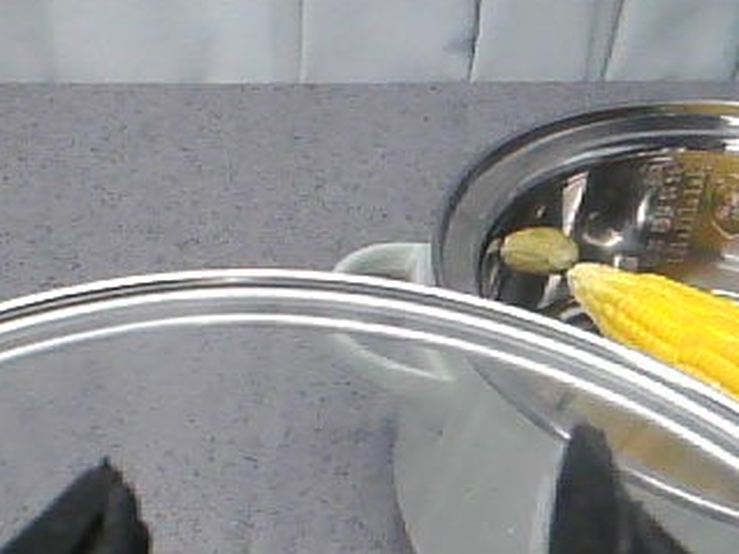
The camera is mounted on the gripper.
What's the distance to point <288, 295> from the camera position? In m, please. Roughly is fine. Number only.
0.21
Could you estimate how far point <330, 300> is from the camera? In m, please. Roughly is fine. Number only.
0.21
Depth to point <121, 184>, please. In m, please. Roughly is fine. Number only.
0.66
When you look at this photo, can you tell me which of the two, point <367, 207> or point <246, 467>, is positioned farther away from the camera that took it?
point <367, 207>
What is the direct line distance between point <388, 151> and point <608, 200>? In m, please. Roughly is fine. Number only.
0.25
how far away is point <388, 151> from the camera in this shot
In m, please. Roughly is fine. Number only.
0.70
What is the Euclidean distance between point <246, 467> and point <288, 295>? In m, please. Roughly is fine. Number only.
0.28
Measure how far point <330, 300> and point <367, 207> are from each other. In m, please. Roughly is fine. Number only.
0.44
